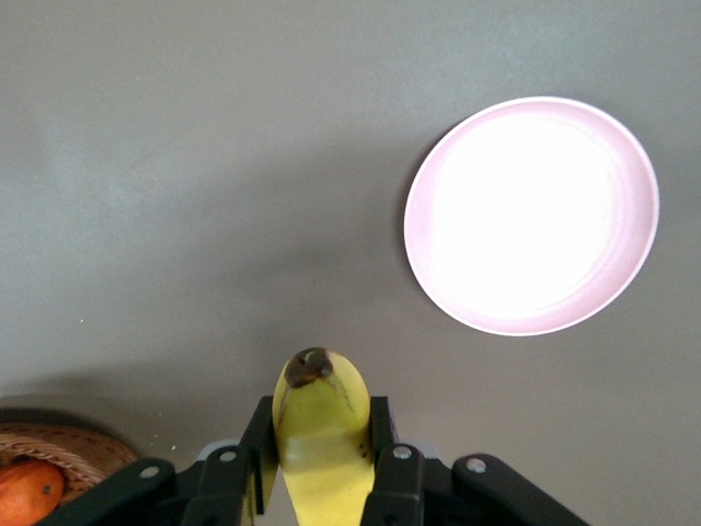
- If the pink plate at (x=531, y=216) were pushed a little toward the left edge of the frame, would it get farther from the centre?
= no
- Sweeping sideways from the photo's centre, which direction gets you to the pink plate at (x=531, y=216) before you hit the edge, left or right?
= right
